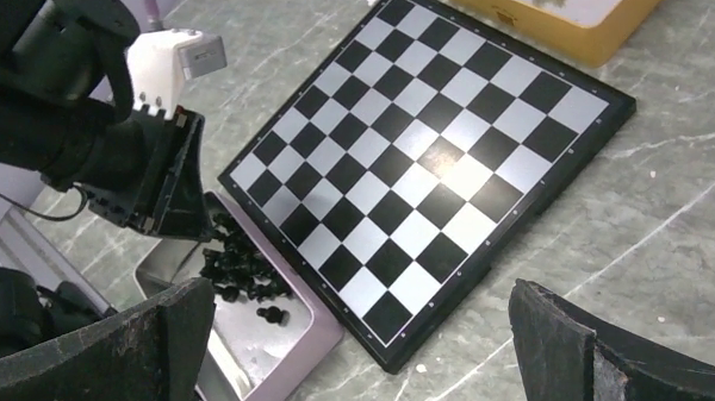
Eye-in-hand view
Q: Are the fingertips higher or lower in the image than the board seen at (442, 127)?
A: In the image, the fingertips appear lower than the board seen at (442, 127).
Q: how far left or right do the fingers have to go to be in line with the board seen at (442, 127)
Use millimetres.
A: Should be 59 mm right.
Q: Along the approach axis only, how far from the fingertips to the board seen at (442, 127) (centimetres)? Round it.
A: About 27 cm.
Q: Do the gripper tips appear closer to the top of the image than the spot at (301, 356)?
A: Yes.
